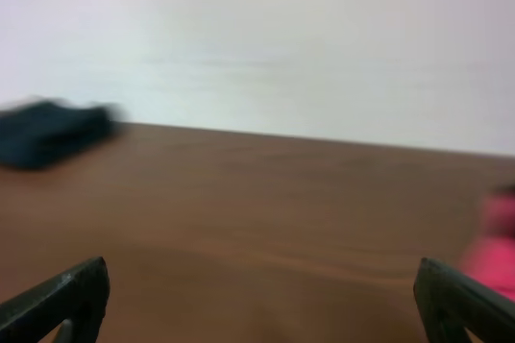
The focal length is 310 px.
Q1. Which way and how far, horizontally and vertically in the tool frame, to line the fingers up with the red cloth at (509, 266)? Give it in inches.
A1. 9.7 in to the right and 5.7 in down

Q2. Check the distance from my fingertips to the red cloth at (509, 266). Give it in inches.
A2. Approximately 13.0 in

